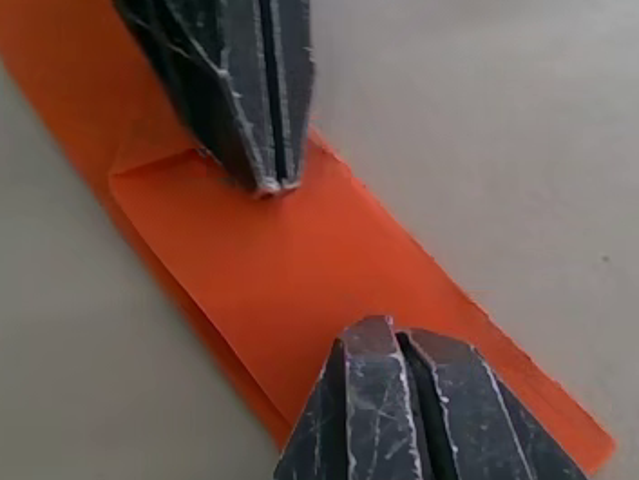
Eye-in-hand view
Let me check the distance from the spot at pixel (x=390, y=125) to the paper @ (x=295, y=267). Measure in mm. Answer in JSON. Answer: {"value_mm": 36}
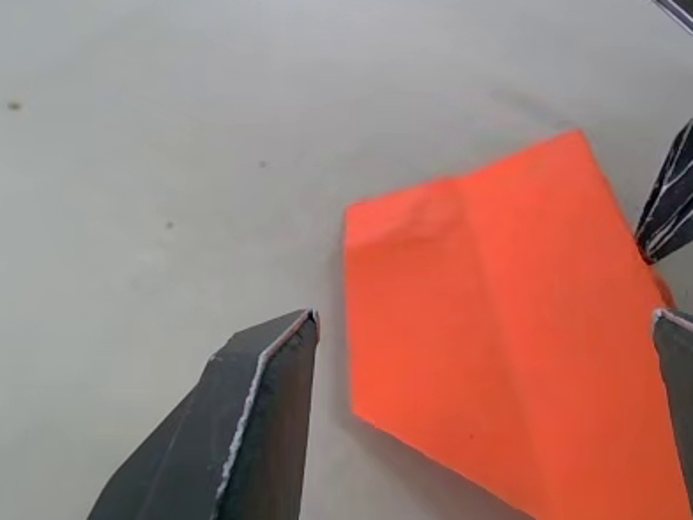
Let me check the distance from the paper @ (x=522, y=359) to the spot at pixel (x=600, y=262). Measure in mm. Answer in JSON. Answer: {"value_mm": 49}
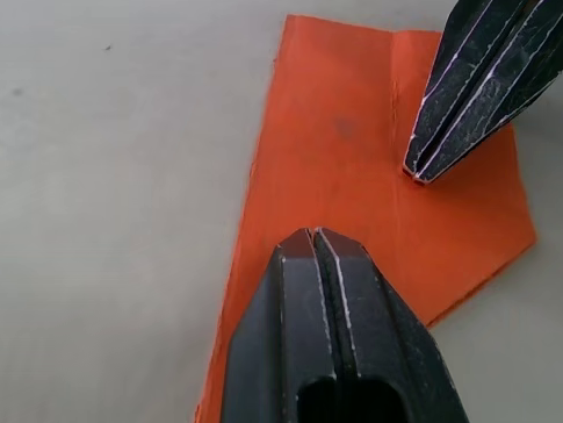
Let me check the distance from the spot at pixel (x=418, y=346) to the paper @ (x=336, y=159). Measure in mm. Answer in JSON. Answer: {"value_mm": 66}
